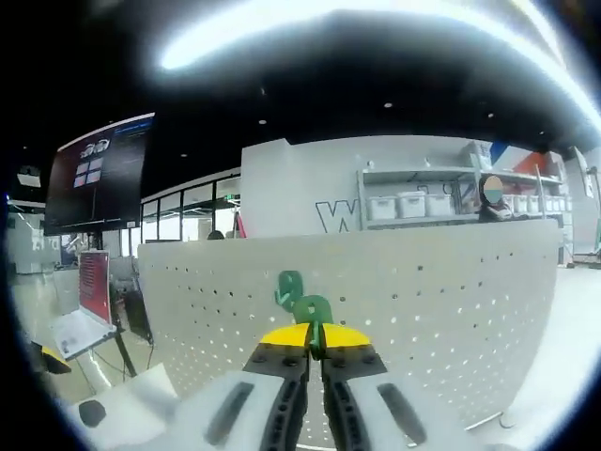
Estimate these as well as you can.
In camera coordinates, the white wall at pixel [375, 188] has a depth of 2.51 metres.
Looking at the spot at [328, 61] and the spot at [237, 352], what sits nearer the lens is the spot at [237, 352].
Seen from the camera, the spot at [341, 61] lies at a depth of 1.41 metres.
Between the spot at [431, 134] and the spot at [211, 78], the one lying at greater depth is the spot at [431, 134].
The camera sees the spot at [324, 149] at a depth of 2.76 metres.
